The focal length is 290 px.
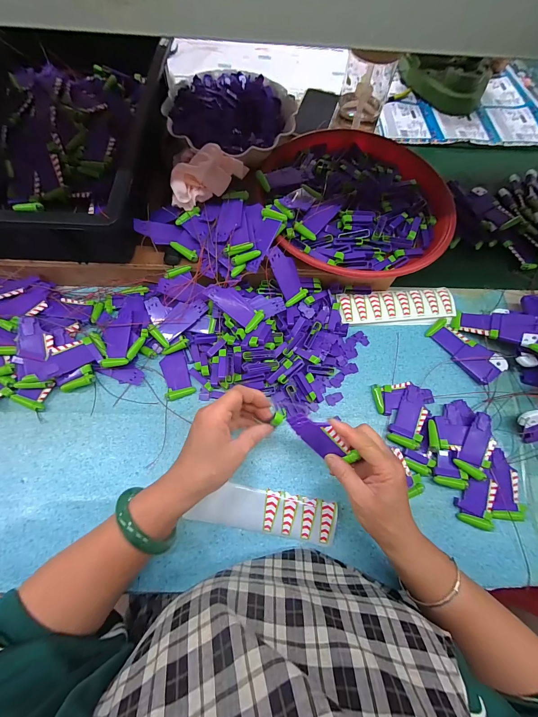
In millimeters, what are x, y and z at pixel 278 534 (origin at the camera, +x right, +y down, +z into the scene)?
(12, 223, 370)

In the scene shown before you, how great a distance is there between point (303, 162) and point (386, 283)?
0.819 ft

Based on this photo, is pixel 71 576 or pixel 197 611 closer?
pixel 197 611

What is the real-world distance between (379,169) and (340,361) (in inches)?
13.90

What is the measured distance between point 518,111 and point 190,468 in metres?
1.109

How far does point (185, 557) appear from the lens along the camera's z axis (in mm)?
362

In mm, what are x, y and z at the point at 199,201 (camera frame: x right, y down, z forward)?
(-103, -234, 435)

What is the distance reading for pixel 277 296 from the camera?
0.442 m

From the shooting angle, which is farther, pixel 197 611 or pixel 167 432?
pixel 167 432

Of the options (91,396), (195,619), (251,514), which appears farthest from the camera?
(91,396)

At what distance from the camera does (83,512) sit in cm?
37.4

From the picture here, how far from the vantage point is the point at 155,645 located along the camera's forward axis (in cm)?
21.6

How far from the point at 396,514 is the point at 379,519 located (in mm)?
18

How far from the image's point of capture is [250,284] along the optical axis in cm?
47.0

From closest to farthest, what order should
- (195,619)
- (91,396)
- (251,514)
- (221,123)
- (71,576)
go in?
(195,619), (71,576), (251,514), (91,396), (221,123)

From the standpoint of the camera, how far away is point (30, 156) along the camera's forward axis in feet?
1.494

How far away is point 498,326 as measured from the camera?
1.496 ft

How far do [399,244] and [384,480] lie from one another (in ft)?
1.146

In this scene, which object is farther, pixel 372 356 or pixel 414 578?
pixel 372 356

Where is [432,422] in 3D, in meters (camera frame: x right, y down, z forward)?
(0.233, 0.091, 0.414)

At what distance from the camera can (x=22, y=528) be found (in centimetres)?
36.1

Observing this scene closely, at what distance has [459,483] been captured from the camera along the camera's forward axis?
1.268 feet
